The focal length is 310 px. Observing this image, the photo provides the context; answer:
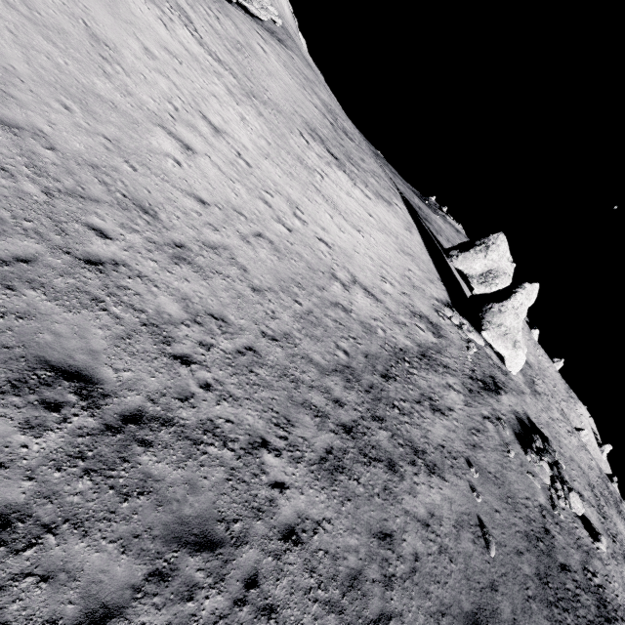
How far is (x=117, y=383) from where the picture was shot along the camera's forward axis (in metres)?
6.78

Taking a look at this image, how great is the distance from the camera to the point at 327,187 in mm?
21844

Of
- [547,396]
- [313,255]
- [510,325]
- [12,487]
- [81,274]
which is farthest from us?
[547,396]

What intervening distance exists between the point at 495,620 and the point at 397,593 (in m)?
4.56

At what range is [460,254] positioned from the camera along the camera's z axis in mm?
37031

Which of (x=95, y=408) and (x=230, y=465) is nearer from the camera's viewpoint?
(x=95, y=408)

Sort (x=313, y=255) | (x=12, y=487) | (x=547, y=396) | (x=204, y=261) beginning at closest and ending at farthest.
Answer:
1. (x=12, y=487)
2. (x=204, y=261)
3. (x=313, y=255)
4. (x=547, y=396)

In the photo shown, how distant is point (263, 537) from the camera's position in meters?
7.07

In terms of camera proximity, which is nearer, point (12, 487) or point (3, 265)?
point (12, 487)

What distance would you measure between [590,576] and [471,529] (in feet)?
29.9

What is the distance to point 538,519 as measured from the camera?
15586 millimetres

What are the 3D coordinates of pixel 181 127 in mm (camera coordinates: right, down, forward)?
(-5609, -7902, 13344)

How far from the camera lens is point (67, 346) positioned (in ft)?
21.1

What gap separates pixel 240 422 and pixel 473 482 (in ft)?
38.8

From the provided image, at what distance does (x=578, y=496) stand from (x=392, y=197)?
28559 mm

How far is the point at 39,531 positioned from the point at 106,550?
3.42 ft

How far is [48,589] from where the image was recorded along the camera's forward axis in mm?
4484

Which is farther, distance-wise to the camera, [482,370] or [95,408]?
[482,370]

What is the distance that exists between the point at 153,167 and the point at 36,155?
3.57m

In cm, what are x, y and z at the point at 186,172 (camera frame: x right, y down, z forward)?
(-497, -551, 1229)

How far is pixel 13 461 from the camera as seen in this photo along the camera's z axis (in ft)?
16.4

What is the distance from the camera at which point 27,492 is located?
491 centimetres

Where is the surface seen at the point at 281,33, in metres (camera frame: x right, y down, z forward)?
(-3.52, -31.87, 35.72)
